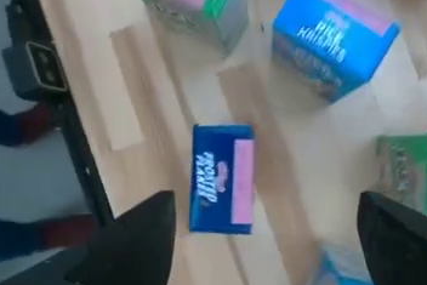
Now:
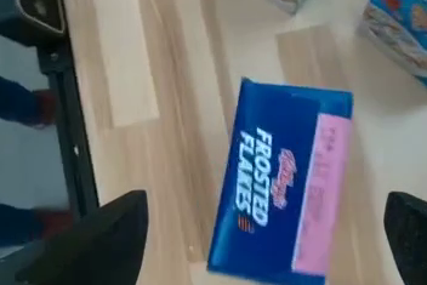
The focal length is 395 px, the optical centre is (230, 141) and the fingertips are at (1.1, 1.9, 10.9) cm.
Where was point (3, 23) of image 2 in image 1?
[28, 92]
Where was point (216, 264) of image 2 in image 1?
[194, 227]
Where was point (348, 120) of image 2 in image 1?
[252, 140]
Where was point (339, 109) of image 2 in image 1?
[246, 136]
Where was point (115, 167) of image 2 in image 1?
[119, 179]
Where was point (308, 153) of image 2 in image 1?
[232, 162]
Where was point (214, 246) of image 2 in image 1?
[191, 217]
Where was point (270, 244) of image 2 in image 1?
[219, 211]
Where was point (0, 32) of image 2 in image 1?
[24, 96]
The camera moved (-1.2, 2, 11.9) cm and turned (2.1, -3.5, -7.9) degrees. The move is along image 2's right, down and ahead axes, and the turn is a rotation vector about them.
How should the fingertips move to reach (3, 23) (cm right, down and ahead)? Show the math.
In image 1: (28, 92)
Lens distortion: small
Without the rotation = (28, 92) rotated by (-2.1, 3.5, 7.9) degrees = (66, 83)
Disparity in x = 66 - 3 = 63 px
Pixels from centre = 66 - 230 = -164 px
Depth = (focal length × move right - pixels from centre × move ahead) / disparity = (395 × (-1.2) - (-164) × 11.9) / 63 = (-474 - (-1951.6)) / 63 = 1477.6 / 63 = 23.5 cm
Right of the camera ≈ -13.7 cm
Down from the camera ≈ -7.1 cm
From the fingertips = (right, down, depth) - fingertips = (-13.7, -7.1, 23.5) - (1.1, 1.9, 10.9) = (-14.8, -9.0, 12.6) cm
Between the fingers? no
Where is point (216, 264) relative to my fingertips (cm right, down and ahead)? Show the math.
In image 1: (194, 227)
Lens distortion: small
Without the rotation = (194, 227) rotated by (-2.1, 3.5, 7.9) degrees = (205, 238)
Disparity in y = 238 - 264 = -26 px
Pixels from centre = 238 - 141 = 97 px
Depth = (focal length × move down - pixels from centre × move ahead) / disparity = (395 × 2 - 97 × 11.9) / (-26) = (790 - 1154.3) / (-26) = -364.3 / (-26) = 14.0 cm
Right of the camera = (x - centre x) × depth / focal length = (216 - 230) × 14.0 / 395 = -0.5 cm
Down from the camera = (y - centre y) × depth / focal length = (264 - 141) × 14.0 / 395 = 4.4 cm
From the fingertips = (right, down, depth) - fingertips = (-0.5, 4.4, 14.0) - (1.1, 1.9, 10.9) = (-1.6, 2.5, 3.1) cm
Between the fingers? no
